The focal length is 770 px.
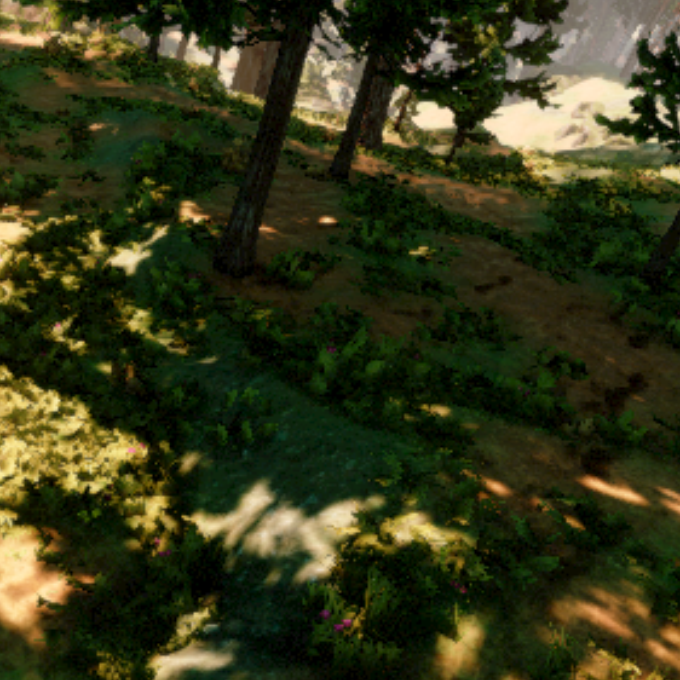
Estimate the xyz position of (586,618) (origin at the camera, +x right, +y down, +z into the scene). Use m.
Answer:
(1.60, 1.86, 5.65)

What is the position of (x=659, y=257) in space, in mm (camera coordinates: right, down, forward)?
(4823, -1305, 13088)

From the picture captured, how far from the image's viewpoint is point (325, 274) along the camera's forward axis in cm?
1143

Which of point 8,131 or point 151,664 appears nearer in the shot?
point 151,664

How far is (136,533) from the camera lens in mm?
6439

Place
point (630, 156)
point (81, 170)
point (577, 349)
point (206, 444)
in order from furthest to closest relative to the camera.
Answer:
point (630, 156), point (81, 170), point (577, 349), point (206, 444)

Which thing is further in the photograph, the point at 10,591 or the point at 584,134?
the point at 584,134

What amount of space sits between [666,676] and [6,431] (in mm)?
5534

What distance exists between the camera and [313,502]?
650cm

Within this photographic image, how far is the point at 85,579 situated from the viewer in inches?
232

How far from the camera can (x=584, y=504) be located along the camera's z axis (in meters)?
7.00

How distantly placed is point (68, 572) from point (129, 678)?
3.29 feet

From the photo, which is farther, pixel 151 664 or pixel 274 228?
pixel 274 228

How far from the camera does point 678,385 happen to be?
34.2 feet

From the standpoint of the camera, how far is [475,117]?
23854mm

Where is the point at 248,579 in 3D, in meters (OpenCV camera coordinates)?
(-0.74, 1.84, 6.00)

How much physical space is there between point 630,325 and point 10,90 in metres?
14.3

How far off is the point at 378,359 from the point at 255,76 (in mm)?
50583

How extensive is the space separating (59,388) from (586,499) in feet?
16.5

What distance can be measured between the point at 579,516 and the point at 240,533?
2744 millimetres

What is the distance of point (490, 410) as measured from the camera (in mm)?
8286

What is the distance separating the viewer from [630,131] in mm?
13824

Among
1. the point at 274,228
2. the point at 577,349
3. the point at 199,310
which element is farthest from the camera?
the point at 274,228
